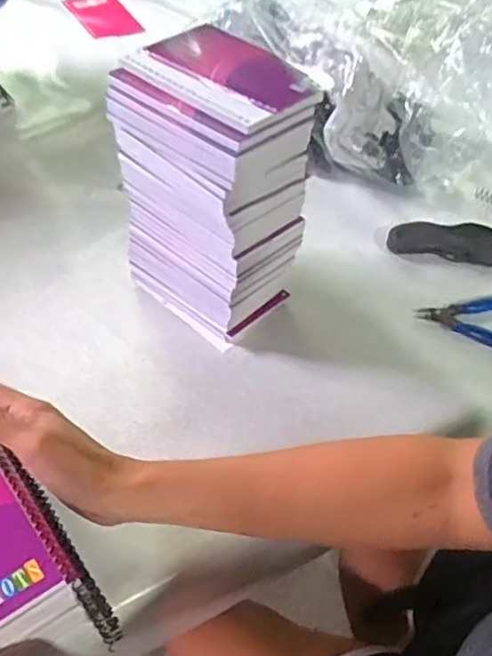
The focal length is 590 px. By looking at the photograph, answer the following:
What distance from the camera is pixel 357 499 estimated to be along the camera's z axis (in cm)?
34.6

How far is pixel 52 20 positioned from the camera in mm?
944

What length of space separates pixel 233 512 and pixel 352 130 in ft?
1.490

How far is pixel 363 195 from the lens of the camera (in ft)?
2.245

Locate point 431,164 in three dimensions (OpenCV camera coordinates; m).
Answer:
(0.195, -0.165, 0.637)

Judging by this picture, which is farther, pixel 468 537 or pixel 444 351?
pixel 444 351

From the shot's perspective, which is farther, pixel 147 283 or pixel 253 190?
pixel 147 283

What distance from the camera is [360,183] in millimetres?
690

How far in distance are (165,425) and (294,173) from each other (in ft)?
0.718

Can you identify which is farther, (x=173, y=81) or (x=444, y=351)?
(x=444, y=351)

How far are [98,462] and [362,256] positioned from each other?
0.382 meters

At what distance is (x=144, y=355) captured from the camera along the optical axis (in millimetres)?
530

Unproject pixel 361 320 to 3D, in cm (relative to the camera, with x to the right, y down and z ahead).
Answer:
(11.1, -0.4, 56.3)

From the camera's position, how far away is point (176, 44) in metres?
0.487

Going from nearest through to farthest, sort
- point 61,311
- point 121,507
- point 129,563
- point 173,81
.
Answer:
point 121,507 < point 129,563 < point 173,81 < point 61,311

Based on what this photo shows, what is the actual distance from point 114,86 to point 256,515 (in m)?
0.321

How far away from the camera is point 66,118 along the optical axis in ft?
2.540

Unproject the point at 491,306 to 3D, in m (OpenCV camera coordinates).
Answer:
(0.238, -0.018, 0.568)

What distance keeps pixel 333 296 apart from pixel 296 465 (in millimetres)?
260

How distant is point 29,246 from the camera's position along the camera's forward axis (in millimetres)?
645

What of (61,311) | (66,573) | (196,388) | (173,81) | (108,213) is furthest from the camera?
(108,213)

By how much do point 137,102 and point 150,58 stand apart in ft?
0.113

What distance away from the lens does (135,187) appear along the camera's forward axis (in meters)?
0.512
